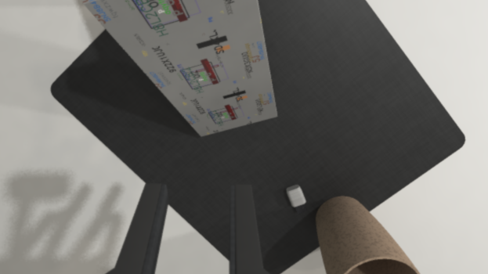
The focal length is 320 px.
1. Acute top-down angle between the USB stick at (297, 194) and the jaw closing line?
66 degrees
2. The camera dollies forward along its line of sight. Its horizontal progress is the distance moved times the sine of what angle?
21 degrees
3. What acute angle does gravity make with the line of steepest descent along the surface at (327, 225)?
6 degrees
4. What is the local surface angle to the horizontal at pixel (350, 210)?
84 degrees
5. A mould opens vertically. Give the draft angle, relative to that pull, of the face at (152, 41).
40 degrees
